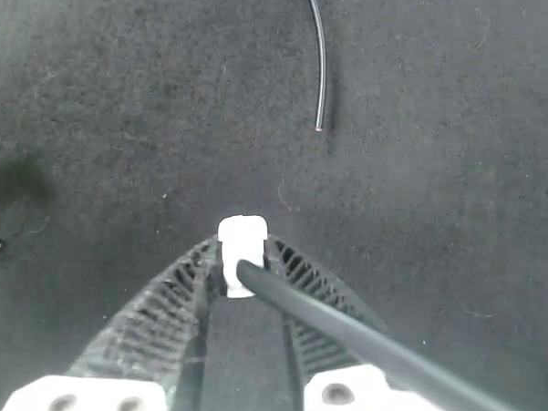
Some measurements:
- range to the small white two-prong plug located at (241, 249) (cm): 12.7
- dist the spot at pixel (320, 18) to the small white two-prong plug located at (241, 249) (cm): 12.6
- the spot at pixel (444, 266) distance from viewpoint (cm): 18.4
- viewer distance to the spot at pixel (183, 42) (cm): 18.9
